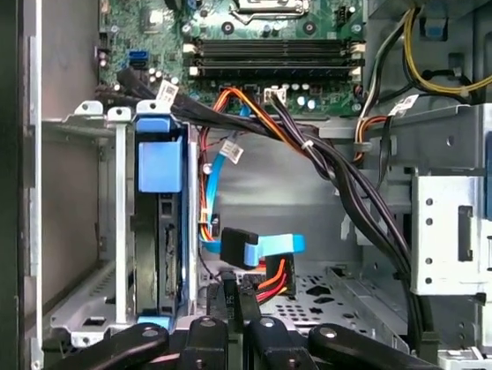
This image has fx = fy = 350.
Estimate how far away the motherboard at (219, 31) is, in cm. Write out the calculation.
Physical span ≈ 24.2 cm
Edge pixels: (100, 31), (362, 31)
Span in the image = 362 − 100 = 262 px
Distance = focal length × physical span / span in the image = 350 × 24.2 / 262 = 32.3 cm
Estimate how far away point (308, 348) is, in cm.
10.8
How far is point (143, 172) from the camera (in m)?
0.182
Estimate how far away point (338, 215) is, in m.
0.337
